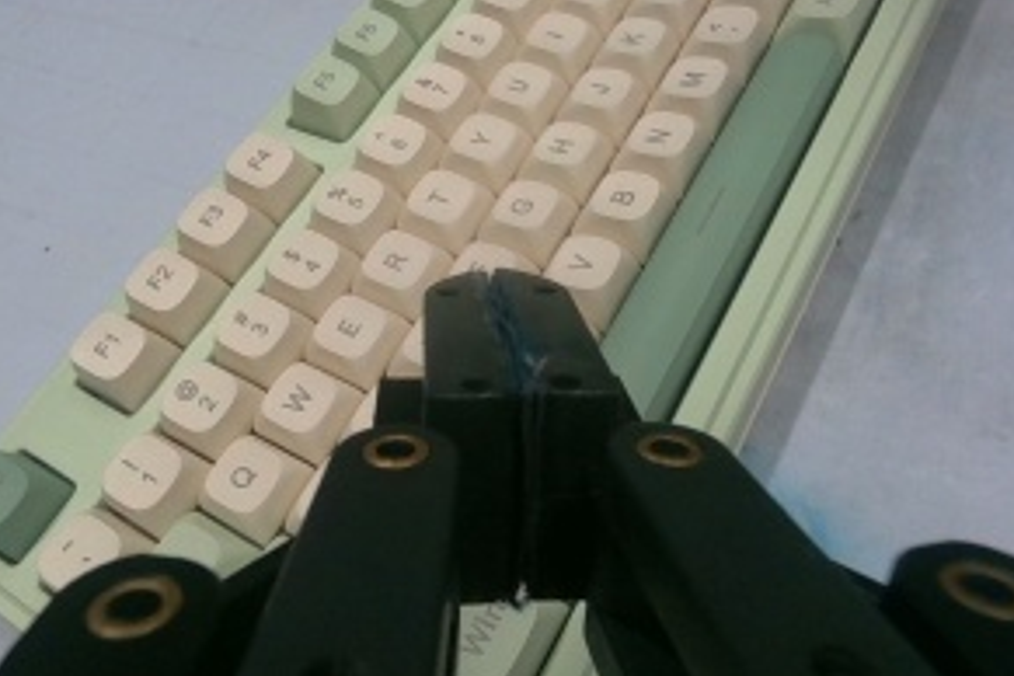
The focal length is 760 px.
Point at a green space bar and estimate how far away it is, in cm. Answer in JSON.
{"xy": [667, 322], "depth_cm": 14.6}
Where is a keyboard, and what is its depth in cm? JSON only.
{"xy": [590, 127], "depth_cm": 17.3}
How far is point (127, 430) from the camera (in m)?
0.165
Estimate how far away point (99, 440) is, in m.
0.165
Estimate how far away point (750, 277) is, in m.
0.153
